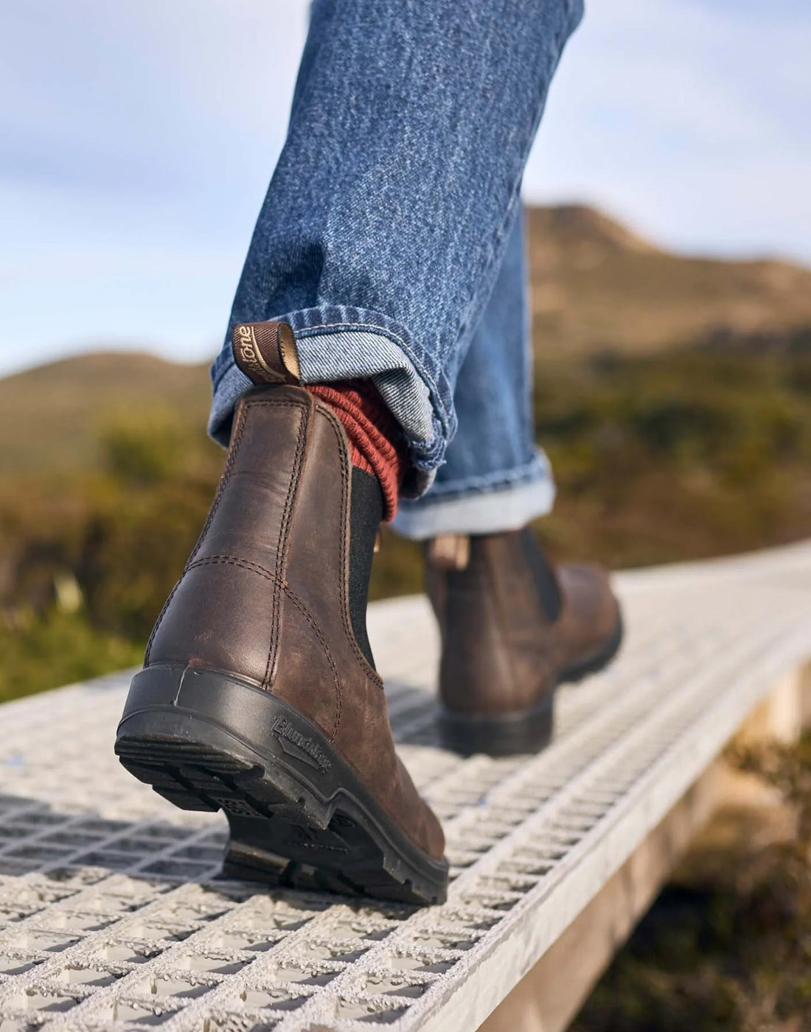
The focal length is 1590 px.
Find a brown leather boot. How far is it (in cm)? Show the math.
Pixel: (284, 667)
Edges: (239, 328), (310, 885)
Apparent size = √((310 − 239)² + (885 − 328)²) = 562 px
Actual size ≈ 22.9 cm
Distance = focal length × actual size / apparent size = 1590 × 22.9 / 562 = 64.8 cm
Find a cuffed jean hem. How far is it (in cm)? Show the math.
Pixel: (359, 359)
Edges: (225, 347), (450, 407)
Apparent size = √((450 − 225)² + (407 − 347)²) = 233 px
Actual size ≈ 9.6 cm
Distance = focal length × actual size / apparent size = 1590 × 9.6 / 233 = 65.5 cm
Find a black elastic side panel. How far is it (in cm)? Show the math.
Pixel: (363, 550)
Edges: (366, 474), (369, 662)
Apparent size = √((369 − 366)² + (662 − 474)²) = 188 px
Actual size ≈ 8.2 cm
Distance = focal length × actual size / apparent size = 1590 × 8.2 / 188 = 69.4 cm
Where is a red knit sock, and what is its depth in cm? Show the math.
Pixel: (369, 433)
Edges: (340, 379), (397, 510)
Apparent size = √((397 − 340)² + (510 − 379)²) = 143 px
Actual size ≈ 6.1 cm
Distance = focal length × actual size / apparent size = 1590 × 6.1 / 143 = 67.8 cm
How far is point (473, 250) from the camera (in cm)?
68.0
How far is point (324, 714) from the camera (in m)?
0.648
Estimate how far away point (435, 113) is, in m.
0.668
